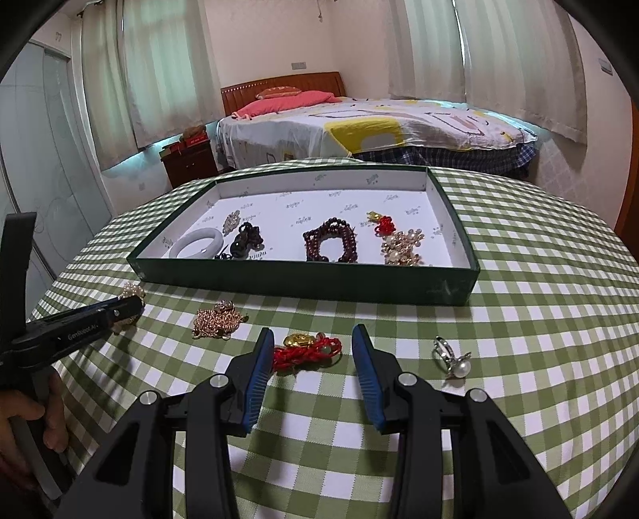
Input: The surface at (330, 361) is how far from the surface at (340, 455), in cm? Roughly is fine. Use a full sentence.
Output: The estimated distance from the surface at (330, 361) to the surface at (340, 455) is 6 centimeters.
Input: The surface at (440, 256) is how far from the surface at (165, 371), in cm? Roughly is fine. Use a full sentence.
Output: The estimated distance from the surface at (440, 256) to the surface at (165, 371) is 24 centimeters.
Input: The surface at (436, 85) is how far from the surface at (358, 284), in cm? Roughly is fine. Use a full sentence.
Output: The estimated distance from the surface at (436, 85) to the surface at (358, 284) is 191 centimeters.
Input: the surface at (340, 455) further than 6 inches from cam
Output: no
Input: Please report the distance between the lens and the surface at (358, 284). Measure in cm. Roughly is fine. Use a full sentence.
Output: The z-distance from the camera to the surface at (358, 284) is 16 centimeters.
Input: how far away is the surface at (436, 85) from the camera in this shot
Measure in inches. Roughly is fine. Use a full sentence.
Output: The surface at (436, 85) sits 47 inches from the camera.
